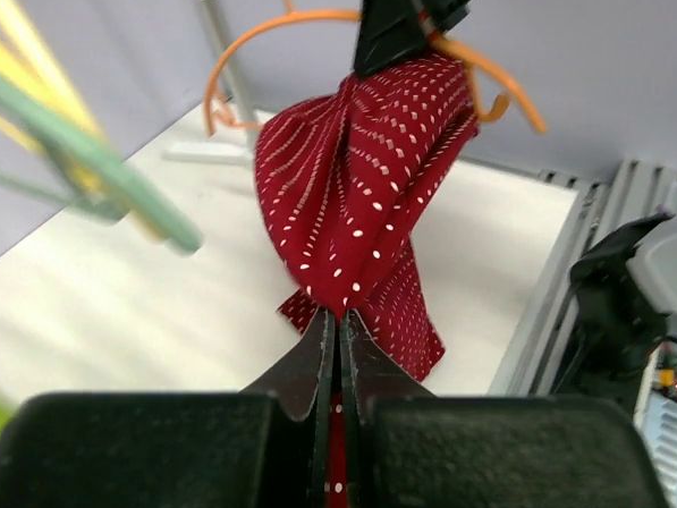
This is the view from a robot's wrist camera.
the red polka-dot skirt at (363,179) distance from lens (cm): 20.1
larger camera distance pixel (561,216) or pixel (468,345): pixel (561,216)
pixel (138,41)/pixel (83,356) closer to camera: pixel (83,356)
